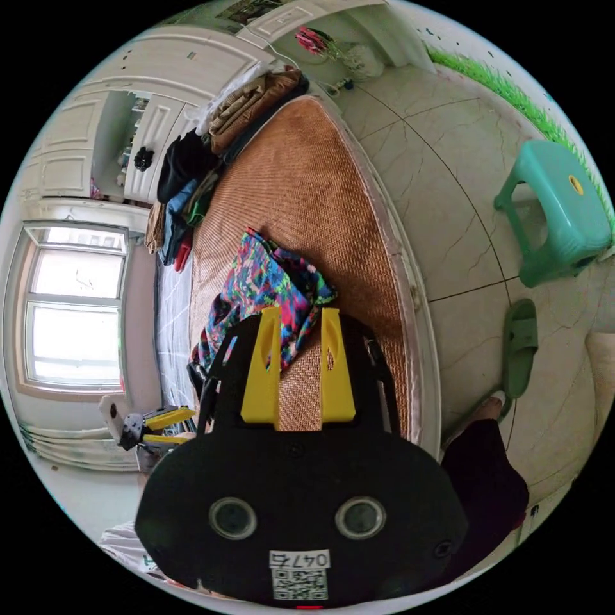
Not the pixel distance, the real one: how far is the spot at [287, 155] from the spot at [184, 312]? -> They're about 32.8in apart.
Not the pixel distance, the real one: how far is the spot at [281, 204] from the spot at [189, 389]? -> They're about 34.8in apart.
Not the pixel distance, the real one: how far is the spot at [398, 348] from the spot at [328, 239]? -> They're about 6.5in apart.
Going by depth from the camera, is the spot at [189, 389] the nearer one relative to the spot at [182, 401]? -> Yep
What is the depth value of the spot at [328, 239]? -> Approximately 9.2in.
